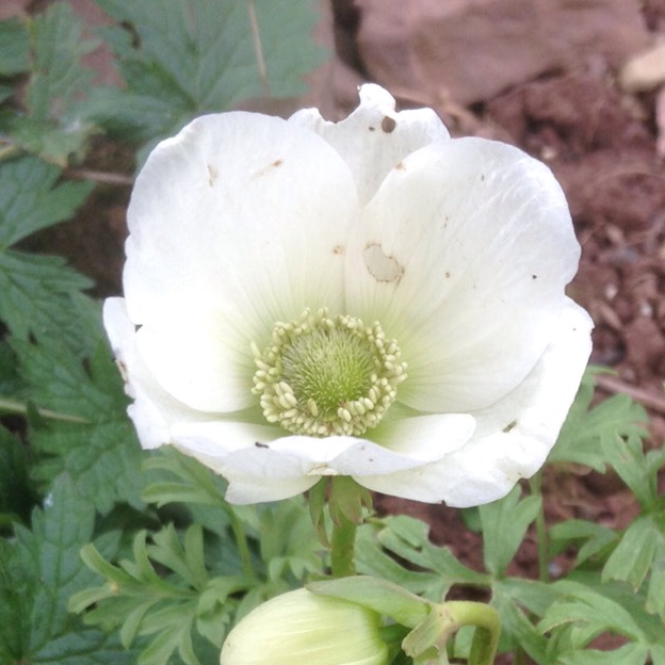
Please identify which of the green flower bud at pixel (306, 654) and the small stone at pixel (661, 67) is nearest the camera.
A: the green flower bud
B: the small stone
A
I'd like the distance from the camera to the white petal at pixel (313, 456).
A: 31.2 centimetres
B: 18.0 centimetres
B
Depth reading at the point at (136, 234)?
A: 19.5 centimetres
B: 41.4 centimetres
A
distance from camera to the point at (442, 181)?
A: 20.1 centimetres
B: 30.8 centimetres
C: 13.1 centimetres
A
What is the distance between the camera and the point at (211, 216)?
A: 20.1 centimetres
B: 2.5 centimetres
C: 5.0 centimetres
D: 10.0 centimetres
A
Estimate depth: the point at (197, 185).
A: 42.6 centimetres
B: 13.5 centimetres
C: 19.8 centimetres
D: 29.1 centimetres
C
